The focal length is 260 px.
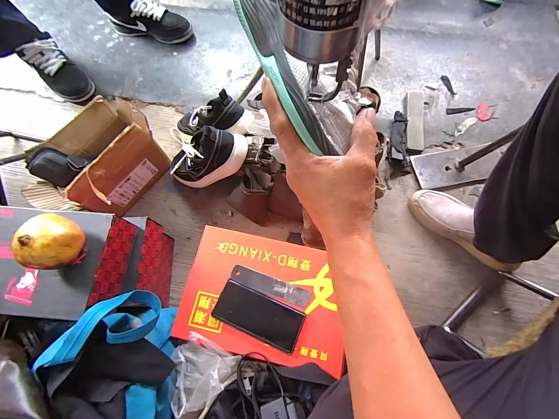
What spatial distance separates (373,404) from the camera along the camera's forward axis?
6.87 inches

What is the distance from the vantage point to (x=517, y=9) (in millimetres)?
875

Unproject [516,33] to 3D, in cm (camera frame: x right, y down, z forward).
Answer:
(77.9, -58.1, 85.5)

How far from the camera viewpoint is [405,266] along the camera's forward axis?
0.636 metres

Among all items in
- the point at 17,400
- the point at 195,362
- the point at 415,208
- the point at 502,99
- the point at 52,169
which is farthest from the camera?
the point at 502,99

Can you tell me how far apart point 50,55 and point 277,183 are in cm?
71.5

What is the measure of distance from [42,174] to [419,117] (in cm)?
94.5

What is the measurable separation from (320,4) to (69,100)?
90.7 centimetres

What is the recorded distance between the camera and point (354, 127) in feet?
0.817

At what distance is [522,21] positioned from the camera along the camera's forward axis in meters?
0.861

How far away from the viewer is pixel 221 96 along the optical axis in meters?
0.593

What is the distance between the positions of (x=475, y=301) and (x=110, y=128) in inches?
36.62

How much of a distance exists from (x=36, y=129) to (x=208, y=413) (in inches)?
35.51

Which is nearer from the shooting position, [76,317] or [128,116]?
[76,317]

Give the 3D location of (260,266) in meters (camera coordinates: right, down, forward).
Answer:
(-0.037, 0.114, 0.520)

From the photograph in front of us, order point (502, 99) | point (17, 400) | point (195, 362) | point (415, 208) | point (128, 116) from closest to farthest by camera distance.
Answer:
point (17, 400), point (195, 362), point (128, 116), point (415, 208), point (502, 99)

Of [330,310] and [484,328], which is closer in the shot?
[330,310]

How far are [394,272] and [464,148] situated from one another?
1.356 feet

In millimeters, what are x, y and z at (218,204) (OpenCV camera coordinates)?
(-164, -12, 694)

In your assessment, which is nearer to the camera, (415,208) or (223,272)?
(223,272)

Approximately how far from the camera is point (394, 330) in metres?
0.196

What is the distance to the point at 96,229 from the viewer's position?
421 millimetres

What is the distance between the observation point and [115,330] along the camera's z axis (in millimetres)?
379
